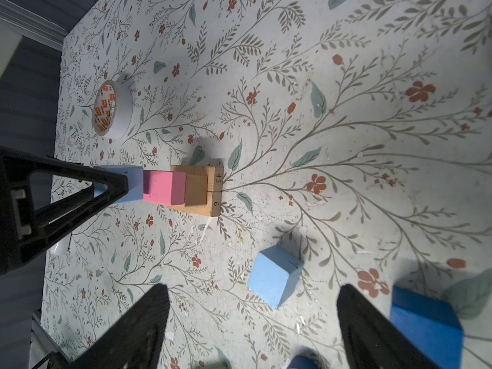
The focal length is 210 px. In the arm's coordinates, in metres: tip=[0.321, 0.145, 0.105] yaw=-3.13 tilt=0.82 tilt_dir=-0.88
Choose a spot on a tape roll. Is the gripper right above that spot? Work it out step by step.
Tape roll: at (116, 110)
Going straight down, the gripper lands at: (317, 254)
Offset right in the image: about -0.299 m
Offset up in the image: about 0.174 m
Image right, in the arm's axes = (cos(yaw), sin(yaw)) = (cos(-3.13), sin(-3.13)) = (-1.000, -0.012)
Image up, in the arm's axes = (-sin(yaw), cos(yaw)) = (0.012, -1.000)
Move = offset right * image right + offset up * image up = -0.299 * (-1.000, -0.012) + 0.174 * (0.012, -1.000) = (0.301, -0.170) m
Goal = tip + move = (0.321, 0.145) + (0.301, -0.170) = (0.622, -0.025) m
Distance to move = sqrt(0.301^2 + (-0.170)^2) = 0.346 m
Lined up (within 0.02 m)? 0.346 >= 0.02, so no
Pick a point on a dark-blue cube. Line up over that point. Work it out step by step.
Dark-blue cube: at (424, 317)
Going straight down, the gripper lands at: (317, 254)
Offset right in the image: about 0.065 m
Offset up in the image: about -0.018 m
Image right, in the arm's axes = (cos(yaw), sin(yaw)) = (cos(-3.13), sin(-3.13)) = (-1.000, -0.012)
Image up, in the arm's axes = (-sin(yaw), cos(yaw)) = (0.012, -1.000)
Move = offset right * image right + offset up * image up = 0.065 * (-1.000, -0.012) + (-0.018) * (0.012, -1.000) = (-0.065, 0.017) m
Goal = tip + move = (0.321, 0.145) + (-0.065, 0.017) = (0.256, 0.162) m
Distance to move = sqrt((-0.065)^2 + 0.017^2) = 0.067 m
Lined up before moving (within 0.02 m)? 0.067 >= 0.02, so no
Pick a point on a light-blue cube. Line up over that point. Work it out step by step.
Light-blue cube: at (278, 268)
Going straight down, the gripper lands at: (317, 254)
Offset right in the image: about -0.020 m
Offset up in the image: about -0.007 m
Image right, in the arm's axes = (cos(yaw), sin(yaw)) = (cos(-3.13), sin(-3.13)) = (-1.000, -0.012)
Image up, in the arm's axes = (-sin(yaw), cos(yaw)) = (0.012, -1.000)
Move = offset right * image right + offset up * image up = -0.020 * (-1.000, -0.012) + (-0.007) * (0.012, -1.000) = (0.020, 0.007) m
Goal = tip + move = (0.321, 0.145) + (0.020, 0.007) = (0.341, 0.152) m
Distance to move = sqrt(0.020^2 + 0.007^2) = 0.021 m
Lined up before moving (within 0.02 m)? 0.021 >= 0.02, so no
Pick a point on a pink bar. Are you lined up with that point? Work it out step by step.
Pink bar: at (163, 183)
Going straight down, the gripper lands at: (317, 254)
Offset right in the image: about -0.120 m
Offset up in the image: about 0.055 m
Image right, in the arm's axes = (cos(yaw), sin(yaw)) = (cos(-3.13), sin(-3.13)) = (-1.000, -0.012)
Image up, in the arm's axes = (-sin(yaw), cos(yaw)) = (0.012, -1.000)
Move = offset right * image right + offset up * image up = -0.120 * (-1.000, -0.012) + 0.055 * (0.012, -1.000) = (0.121, -0.054) m
Goal = tip + move = (0.321, 0.145) + (0.121, -0.054) = (0.442, 0.091) m
Distance to move = sqrt(0.121^2 + (-0.054)^2) = 0.133 m
Lined up (within 0.02 m)? 0.133 >= 0.02, so no
